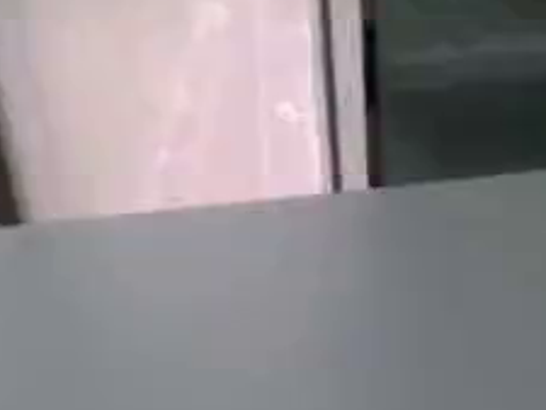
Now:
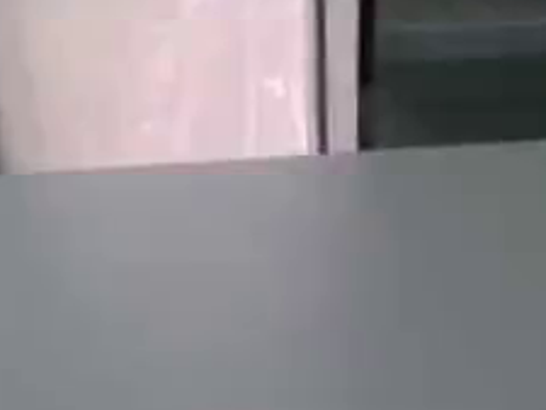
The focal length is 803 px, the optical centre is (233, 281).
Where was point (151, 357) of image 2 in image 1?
[179, 395]
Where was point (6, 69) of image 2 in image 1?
[24, 108]
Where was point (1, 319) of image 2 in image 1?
[40, 363]
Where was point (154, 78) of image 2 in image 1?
[168, 111]
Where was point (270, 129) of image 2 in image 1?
[284, 155]
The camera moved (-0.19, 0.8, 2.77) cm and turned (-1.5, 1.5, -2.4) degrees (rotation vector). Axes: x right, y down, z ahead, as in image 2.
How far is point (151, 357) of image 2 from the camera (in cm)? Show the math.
In image 1: (179, 395)
Lens distortion: small
With the camera's turn undone = (179, 395) rotated by (1.5, -1.5, 2.4) degrees = (154, 371)
Disparity in y = 371 - 357 = 14 px
Pixels from centre = 371 - 281 = 90 px
Depth = (focal length · move down - pixels from centre · move ahead) / disparity = (803 · 0.8 - 90 · 2.77) / 14 = (642.4 - 249.3) / 14 = 393.1 / 14 = 28.1 cm
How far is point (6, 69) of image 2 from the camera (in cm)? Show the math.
In image 1: (24, 108)
Lens distortion: small
With the camera's turn undone = (24, 108) rotated by (1.5, -1.5, 2.4) degrees = (8, 75)
Disparity in y = 75 - 69 = 6 px, too small to triangulate
Depth ≈ 157.3 cm
